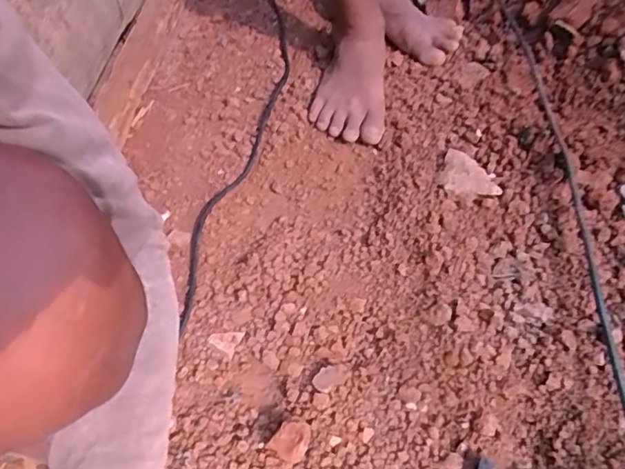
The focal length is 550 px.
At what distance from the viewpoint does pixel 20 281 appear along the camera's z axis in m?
0.156

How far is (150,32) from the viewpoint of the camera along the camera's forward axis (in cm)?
95.2

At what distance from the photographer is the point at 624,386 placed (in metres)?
0.506

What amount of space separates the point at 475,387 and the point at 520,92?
17.91 inches

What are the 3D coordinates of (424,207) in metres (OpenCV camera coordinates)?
(0.136, -0.032, 0.666)

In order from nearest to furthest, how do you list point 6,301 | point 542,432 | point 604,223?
point 6,301 → point 542,432 → point 604,223

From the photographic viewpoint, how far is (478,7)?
892mm

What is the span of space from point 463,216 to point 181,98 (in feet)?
1.582

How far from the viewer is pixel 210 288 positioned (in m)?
0.629

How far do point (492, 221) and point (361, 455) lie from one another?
31.3 centimetres

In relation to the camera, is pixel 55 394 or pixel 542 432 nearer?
pixel 55 394

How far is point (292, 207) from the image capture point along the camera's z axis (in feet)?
2.340

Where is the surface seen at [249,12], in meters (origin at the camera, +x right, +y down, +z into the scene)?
(-0.116, -0.407, 1.006)

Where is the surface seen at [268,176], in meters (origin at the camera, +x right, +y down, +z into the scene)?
(-0.060, -0.080, 0.752)

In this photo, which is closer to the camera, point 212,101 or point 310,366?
point 310,366

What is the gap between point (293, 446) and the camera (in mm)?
492

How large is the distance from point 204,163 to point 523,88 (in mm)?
465

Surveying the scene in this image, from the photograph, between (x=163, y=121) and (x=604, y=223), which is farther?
(x=163, y=121)

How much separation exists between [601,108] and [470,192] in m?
0.240

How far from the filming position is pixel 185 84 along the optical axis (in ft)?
2.903

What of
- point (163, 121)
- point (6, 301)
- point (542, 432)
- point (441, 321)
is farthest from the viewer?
point (163, 121)

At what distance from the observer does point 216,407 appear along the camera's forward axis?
1.779 ft

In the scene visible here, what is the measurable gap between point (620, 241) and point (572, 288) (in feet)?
0.328
